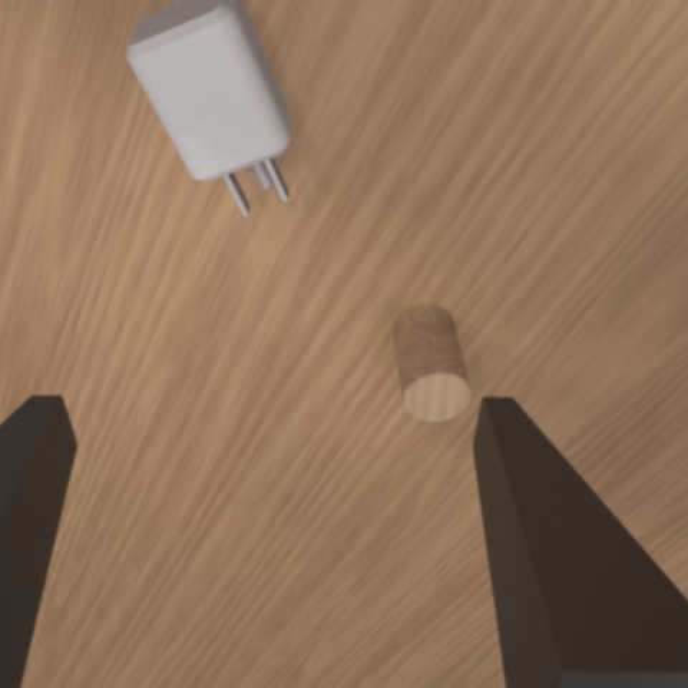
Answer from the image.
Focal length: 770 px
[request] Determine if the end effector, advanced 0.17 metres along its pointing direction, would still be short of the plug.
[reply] No.
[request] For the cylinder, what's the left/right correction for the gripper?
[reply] 0.046 metres right.
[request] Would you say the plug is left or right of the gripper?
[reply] Left.
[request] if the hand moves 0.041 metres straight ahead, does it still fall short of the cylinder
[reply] Yes.
